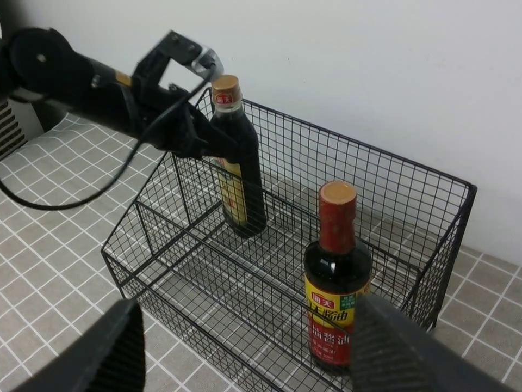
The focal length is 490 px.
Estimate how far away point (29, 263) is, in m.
0.857
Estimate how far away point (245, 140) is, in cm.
62.5
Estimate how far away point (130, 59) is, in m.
1.019
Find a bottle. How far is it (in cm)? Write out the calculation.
Location: (336, 255)
Edge pixels: (305, 277), (370, 277)
Apparent span = 370 - 305 = 65 px
Physical span: about 6.2 cm
Distance from the camera = focal length * physical span / apparent span = 490 * 6.2 / 65 = 46.7 cm
